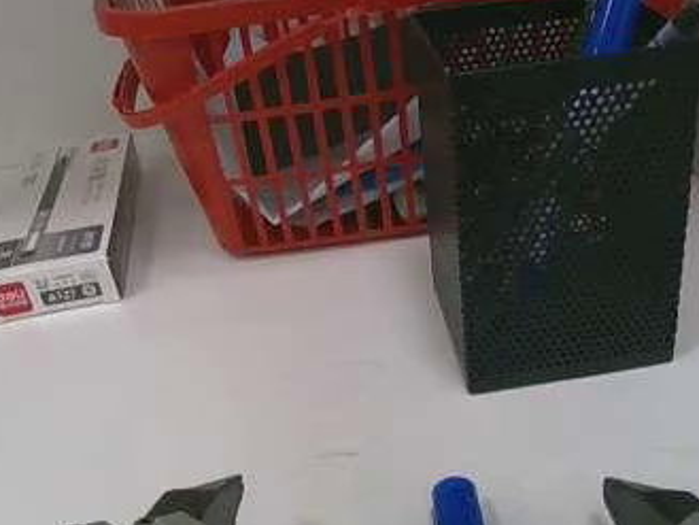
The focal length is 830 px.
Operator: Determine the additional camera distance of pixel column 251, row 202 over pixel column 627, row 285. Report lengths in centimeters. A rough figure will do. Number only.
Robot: 10
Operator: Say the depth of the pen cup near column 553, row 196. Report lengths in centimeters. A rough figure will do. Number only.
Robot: 24
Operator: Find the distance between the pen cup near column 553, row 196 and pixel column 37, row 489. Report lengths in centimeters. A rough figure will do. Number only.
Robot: 19
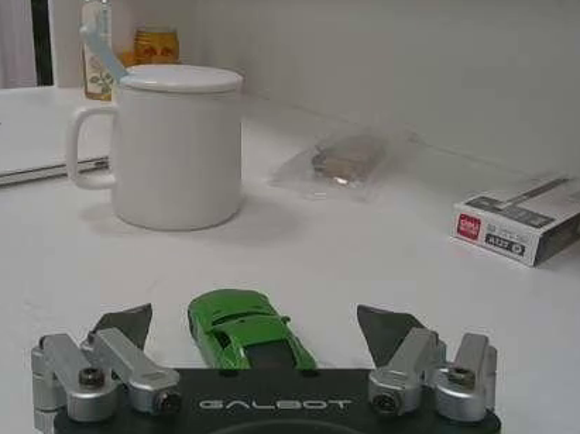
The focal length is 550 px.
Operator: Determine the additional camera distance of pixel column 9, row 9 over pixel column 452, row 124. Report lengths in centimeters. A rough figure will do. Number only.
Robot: 141
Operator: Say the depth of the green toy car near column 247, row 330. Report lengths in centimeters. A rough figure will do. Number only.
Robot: 22
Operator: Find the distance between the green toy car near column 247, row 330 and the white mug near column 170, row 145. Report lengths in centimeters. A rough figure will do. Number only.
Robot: 16
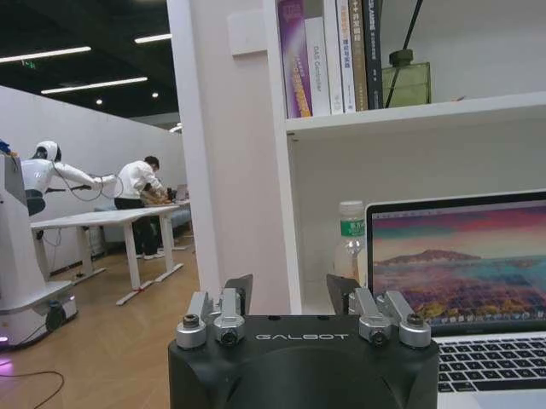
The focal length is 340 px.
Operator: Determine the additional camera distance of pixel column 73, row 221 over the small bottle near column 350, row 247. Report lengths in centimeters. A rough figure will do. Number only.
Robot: 254
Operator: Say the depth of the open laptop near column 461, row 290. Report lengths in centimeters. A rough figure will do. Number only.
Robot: 46
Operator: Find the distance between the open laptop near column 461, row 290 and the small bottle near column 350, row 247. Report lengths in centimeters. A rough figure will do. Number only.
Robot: 17
